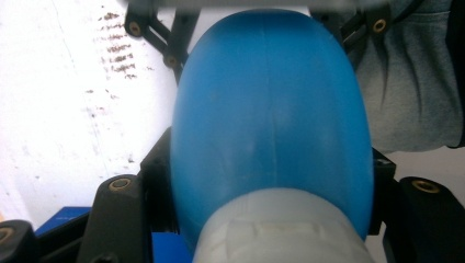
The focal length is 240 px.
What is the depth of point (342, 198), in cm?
6.6
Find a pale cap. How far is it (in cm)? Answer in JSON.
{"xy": [274, 230], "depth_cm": 5.1}
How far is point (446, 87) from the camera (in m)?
0.330
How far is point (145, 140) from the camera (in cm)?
31.0
